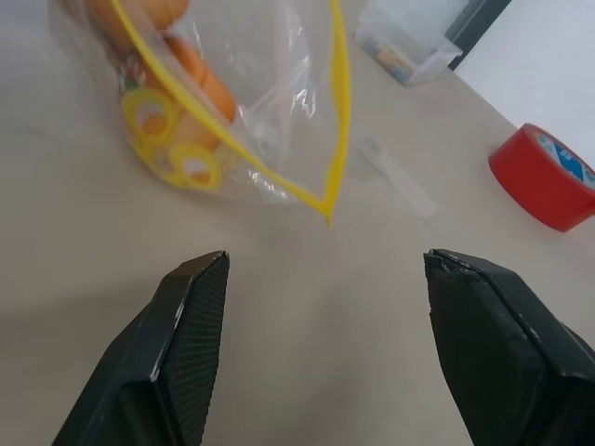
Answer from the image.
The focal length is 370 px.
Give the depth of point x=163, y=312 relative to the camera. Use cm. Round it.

Approximately 7 cm.

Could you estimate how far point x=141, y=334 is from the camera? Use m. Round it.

Approximately 0.06 m.

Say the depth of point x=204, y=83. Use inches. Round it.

Approximately 6 in.

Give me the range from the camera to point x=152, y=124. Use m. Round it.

Approximately 0.14 m.

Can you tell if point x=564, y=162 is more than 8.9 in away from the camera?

Yes.

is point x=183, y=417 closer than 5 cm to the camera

No.

